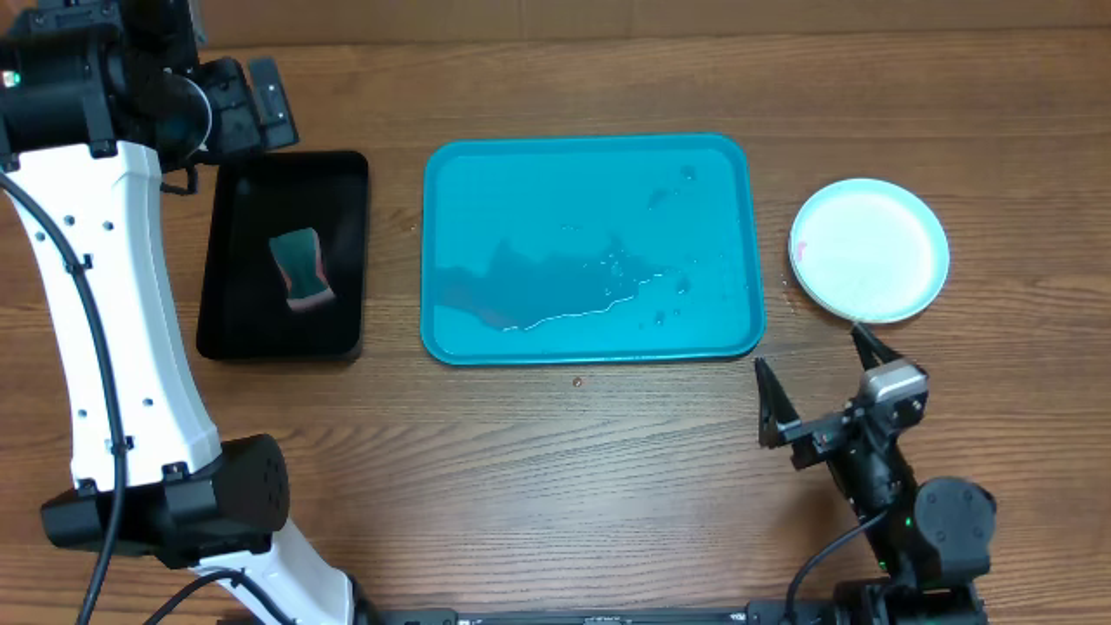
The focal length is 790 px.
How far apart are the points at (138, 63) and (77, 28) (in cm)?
3.4
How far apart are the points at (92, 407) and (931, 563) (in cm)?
55.0
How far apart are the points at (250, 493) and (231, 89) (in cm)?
29.5
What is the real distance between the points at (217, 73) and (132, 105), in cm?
15.9
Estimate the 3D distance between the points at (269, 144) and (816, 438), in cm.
49.2
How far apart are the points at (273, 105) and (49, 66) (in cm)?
20.9
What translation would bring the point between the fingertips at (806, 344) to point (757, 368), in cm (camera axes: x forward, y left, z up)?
-0.7, 4.6, -2.2
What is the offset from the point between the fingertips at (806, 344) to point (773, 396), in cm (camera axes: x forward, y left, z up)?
-4.2, 4.2, -4.3
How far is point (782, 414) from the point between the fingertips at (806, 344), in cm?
8.8
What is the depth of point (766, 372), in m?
0.702
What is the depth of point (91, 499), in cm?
40.7
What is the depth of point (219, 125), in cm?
57.3
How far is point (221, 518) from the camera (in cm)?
42.3
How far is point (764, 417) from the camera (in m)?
0.715
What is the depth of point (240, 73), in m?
0.575
